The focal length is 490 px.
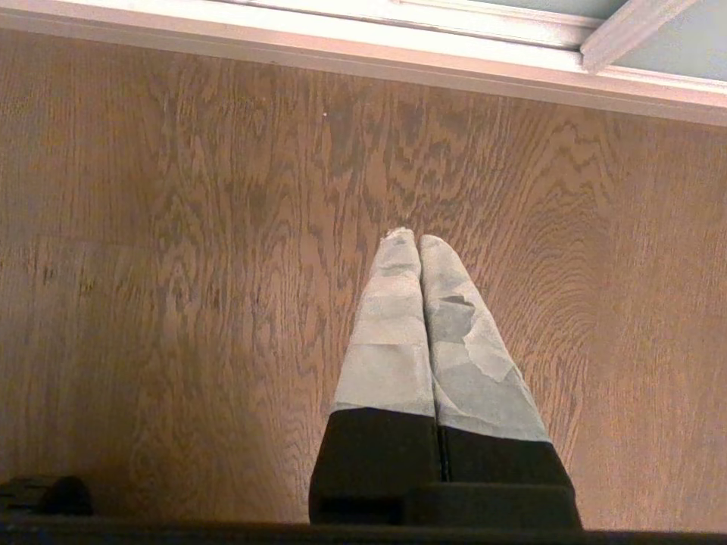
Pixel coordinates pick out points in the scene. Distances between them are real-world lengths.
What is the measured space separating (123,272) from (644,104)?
0.606 m

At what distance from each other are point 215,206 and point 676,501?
0.650m

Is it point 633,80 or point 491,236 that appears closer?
point 633,80

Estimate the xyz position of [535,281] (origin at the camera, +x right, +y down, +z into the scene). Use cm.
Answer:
(19.7, 1.1, 55.9)

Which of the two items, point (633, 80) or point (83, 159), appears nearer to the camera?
point (633, 80)

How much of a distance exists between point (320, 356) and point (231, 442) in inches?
5.71

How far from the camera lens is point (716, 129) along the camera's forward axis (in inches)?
21.68

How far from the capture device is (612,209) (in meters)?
0.556

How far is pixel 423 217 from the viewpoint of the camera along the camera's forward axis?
0.553 metres

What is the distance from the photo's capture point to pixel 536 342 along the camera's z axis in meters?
0.564

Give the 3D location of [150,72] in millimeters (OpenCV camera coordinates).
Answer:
(-235, -221, 540)

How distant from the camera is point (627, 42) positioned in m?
0.403

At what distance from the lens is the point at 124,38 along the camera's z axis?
52.9 centimetres

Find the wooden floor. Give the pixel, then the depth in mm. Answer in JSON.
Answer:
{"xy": [109, 266], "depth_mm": 553}

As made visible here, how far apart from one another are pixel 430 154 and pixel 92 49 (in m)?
0.390

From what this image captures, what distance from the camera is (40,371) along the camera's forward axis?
559 millimetres

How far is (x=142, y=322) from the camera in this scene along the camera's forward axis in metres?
0.558
